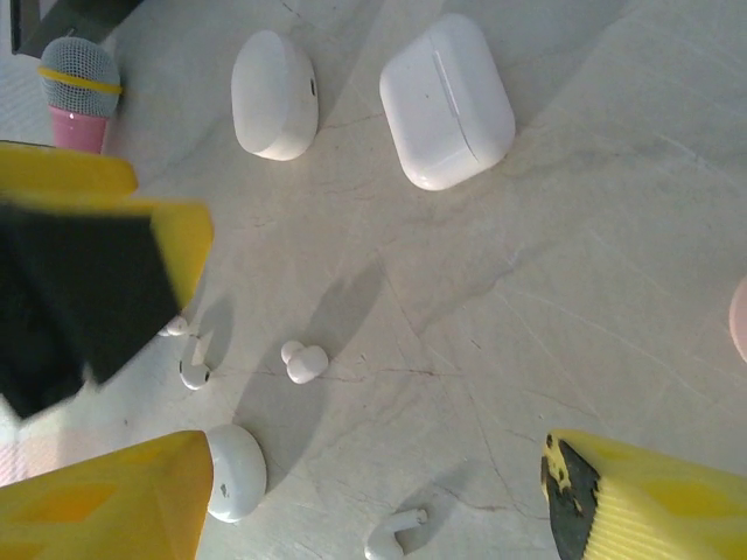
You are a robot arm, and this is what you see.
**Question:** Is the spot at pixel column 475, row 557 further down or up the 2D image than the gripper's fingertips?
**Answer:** down

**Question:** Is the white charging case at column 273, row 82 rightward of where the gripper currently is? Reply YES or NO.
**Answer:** NO

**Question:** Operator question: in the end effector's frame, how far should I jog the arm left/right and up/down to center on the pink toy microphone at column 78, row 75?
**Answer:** 20 centimeters to the left, 6 centimeters up

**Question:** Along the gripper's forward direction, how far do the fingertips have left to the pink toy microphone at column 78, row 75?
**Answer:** ~28 centimeters

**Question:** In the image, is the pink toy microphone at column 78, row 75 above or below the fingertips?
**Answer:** above

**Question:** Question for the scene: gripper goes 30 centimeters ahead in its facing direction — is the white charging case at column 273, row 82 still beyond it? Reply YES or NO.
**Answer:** NO

